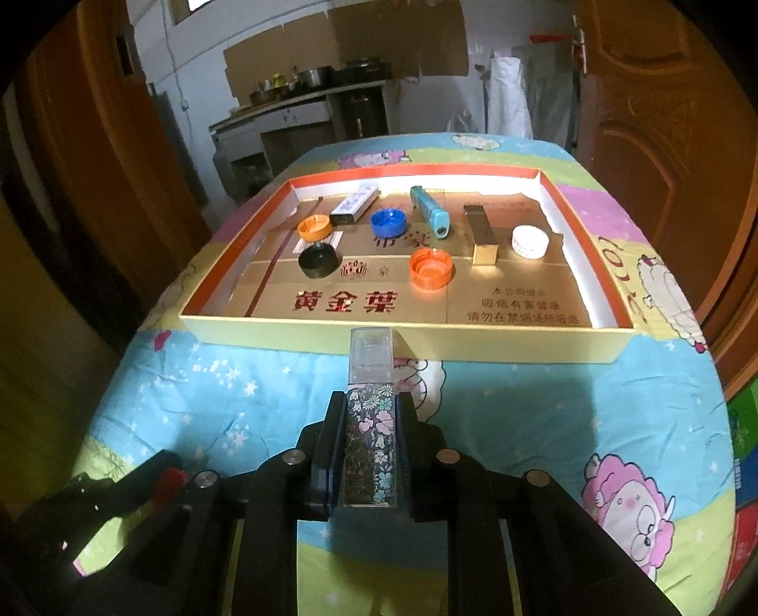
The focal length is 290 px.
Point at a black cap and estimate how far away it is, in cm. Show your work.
Pixel: (320, 259)
Endpoints: (302, 270), (335, 251)
Size in the image = √((335 - 302)² + (270 - 251)²) = 38 px
Actual size ≈ 2.9 cm
Distance from the camera = focal length × actual size / size in the image = 290 × 2.9 / 38 = 22.1 cm
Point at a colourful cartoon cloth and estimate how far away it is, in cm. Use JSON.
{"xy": [585, 435], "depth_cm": 11.5}
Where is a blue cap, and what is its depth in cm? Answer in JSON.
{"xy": [388, 223], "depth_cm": 23.9}
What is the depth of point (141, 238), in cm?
23.9
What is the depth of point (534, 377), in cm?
14.4
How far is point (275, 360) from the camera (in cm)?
18.3
